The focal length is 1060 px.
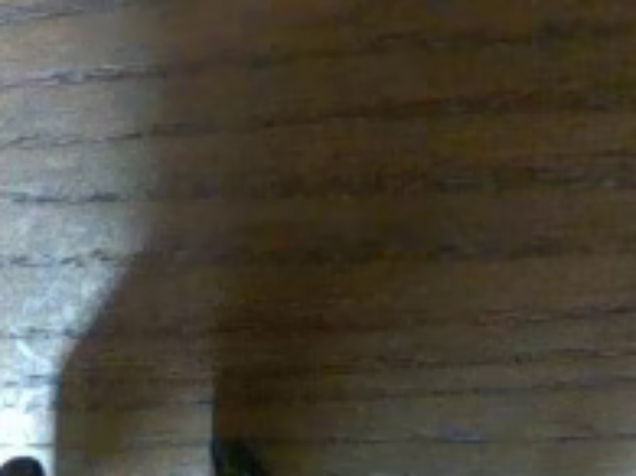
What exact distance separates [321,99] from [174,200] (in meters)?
0.015

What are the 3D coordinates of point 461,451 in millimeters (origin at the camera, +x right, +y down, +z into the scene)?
(11, 18, 95)

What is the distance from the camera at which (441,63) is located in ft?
0.276

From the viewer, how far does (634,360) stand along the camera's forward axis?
91 mm

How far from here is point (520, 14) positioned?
8.2 cm

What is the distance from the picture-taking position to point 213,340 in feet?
0.310

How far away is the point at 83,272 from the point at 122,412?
0.014 metres

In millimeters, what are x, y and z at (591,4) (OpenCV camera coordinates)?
(20, -17, 82)

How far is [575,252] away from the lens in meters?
0.088

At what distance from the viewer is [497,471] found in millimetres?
95

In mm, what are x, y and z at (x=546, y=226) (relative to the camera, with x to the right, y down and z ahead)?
(17, -1, 88)

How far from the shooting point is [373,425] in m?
0.095

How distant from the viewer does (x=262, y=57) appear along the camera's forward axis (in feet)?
0.280

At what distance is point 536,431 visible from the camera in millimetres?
94

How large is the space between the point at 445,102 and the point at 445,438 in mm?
29

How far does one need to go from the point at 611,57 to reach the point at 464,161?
13 millimetres
